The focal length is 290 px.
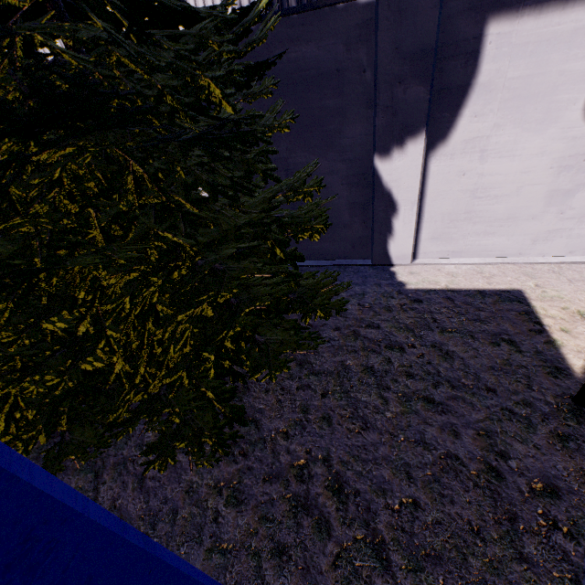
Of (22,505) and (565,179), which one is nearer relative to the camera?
(22,505)

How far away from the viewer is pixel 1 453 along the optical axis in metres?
0.78

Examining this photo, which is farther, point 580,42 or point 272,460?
point 580,42

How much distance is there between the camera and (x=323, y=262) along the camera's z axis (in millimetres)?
7918

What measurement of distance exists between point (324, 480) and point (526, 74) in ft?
23.4

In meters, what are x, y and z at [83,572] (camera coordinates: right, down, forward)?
(-0.70, 0.94, 0.98)

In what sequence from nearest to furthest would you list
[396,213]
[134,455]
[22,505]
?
[22,505] < [134,455] < [396,213]

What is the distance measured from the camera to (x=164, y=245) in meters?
3.15

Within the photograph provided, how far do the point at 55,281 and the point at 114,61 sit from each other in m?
2.27

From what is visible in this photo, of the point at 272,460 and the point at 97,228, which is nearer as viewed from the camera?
the point at 97,228

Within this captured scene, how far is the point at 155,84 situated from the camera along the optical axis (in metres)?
2.94

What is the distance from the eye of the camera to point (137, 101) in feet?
9.36

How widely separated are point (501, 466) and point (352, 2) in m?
7.23

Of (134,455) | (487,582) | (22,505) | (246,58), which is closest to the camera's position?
(22,505)

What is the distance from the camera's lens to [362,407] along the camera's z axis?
4.56 meters

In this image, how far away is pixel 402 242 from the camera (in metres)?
6.99

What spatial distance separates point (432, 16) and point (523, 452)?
6.45m

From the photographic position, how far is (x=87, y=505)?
102 cm

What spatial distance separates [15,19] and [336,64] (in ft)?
14.9

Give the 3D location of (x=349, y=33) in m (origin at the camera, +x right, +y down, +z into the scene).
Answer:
(0.98, -4.47, 5.04)

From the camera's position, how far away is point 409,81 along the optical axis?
5117mm

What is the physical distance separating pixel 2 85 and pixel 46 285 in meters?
1.97

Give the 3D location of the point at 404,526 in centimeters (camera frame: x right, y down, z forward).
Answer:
(128, 268, 335)
